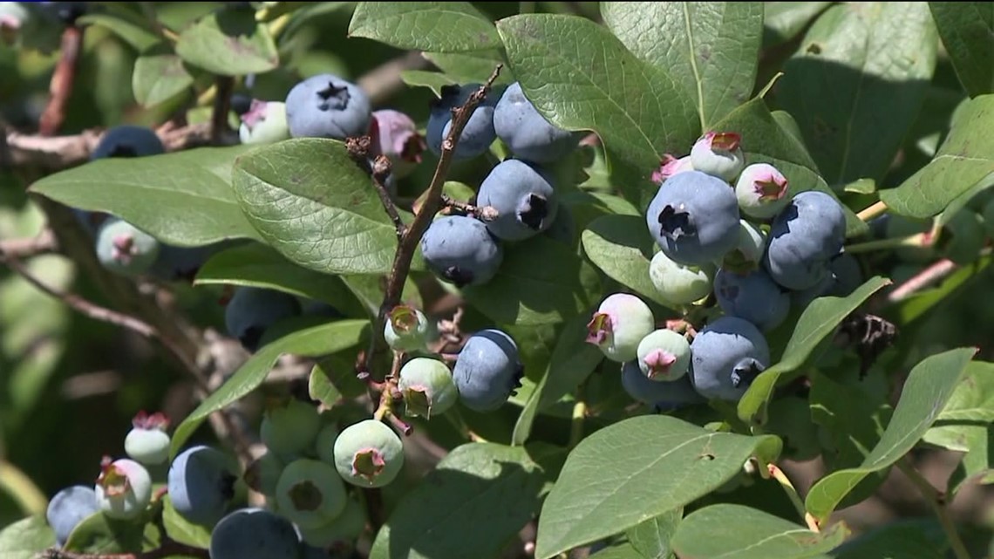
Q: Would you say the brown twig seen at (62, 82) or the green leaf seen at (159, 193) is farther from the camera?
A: The brown twig
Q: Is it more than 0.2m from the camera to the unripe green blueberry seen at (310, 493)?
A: Yes
